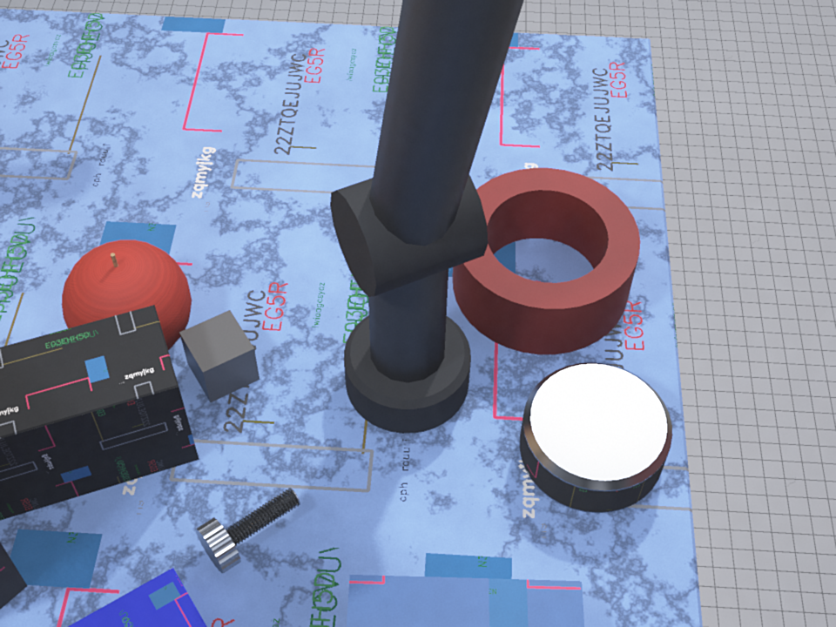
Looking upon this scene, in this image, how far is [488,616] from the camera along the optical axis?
602 millimetres

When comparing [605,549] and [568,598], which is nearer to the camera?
[568,598]

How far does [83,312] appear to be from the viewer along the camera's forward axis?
0.681 metres

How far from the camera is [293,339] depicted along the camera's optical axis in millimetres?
742

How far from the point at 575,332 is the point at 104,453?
287 millimetres

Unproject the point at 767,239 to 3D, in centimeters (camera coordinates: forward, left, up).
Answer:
(168.1, -49.9, 10.5)

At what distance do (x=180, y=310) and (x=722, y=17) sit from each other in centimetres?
151.1

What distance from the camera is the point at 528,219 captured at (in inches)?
30.62

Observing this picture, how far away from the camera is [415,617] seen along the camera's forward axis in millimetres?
601

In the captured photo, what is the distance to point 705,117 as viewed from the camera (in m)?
1.829

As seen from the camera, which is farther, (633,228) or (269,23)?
(269,23)

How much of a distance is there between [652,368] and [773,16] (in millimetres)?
1427

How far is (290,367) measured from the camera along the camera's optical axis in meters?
0.730

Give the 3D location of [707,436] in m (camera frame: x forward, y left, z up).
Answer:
(1.485, -0.365, -0.155)

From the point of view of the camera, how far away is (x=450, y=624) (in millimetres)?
599

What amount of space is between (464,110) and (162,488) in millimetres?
323

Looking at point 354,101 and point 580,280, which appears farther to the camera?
point 354,101
